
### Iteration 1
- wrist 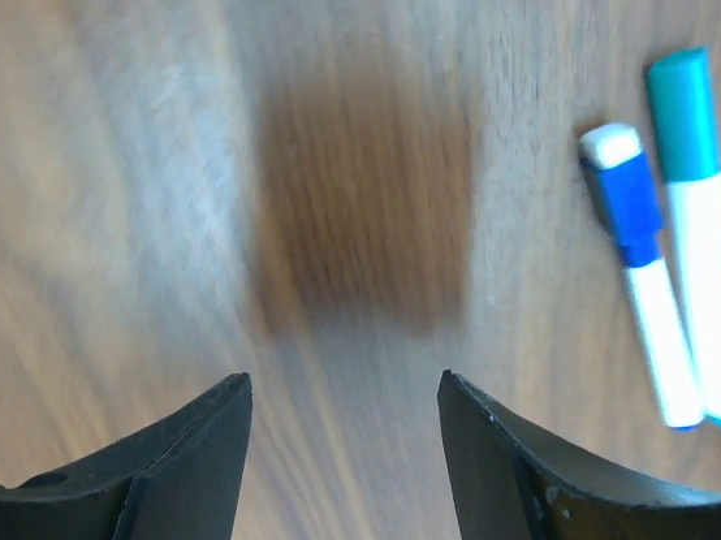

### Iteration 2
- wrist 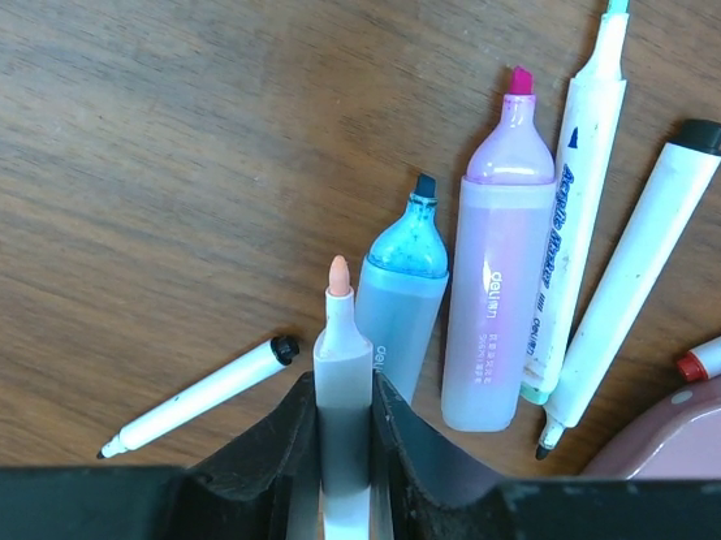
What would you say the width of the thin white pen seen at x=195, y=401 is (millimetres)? Close to 10 mm.
